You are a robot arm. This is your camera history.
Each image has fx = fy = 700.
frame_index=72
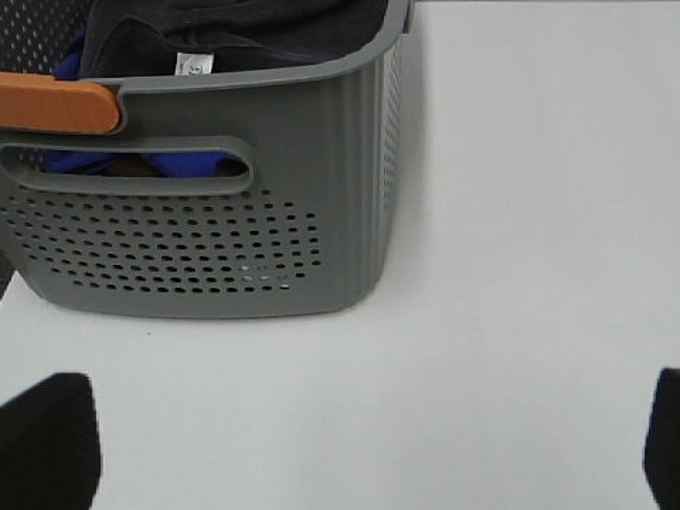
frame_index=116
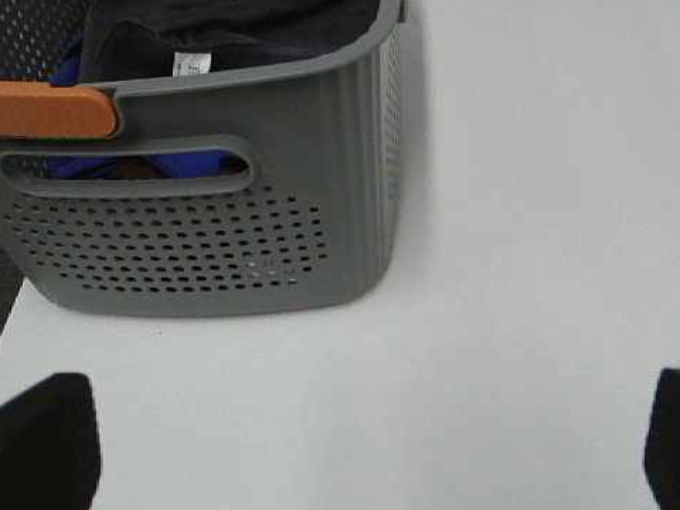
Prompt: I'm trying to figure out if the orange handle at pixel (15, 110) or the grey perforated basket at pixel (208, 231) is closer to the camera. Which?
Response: the orange handle

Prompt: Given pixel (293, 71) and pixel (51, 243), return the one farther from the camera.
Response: pixel (51, 243)

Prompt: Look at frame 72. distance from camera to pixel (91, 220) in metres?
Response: 0.376 m

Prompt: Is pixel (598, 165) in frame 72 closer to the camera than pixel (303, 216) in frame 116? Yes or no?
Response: no

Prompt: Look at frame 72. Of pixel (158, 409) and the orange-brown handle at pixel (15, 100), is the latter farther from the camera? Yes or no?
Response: no

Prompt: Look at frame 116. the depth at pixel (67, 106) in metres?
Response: 0.296 m

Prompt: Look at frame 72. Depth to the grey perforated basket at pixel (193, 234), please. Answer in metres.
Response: 0.378 m

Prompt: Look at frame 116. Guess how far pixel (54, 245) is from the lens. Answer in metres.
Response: 0.394 m

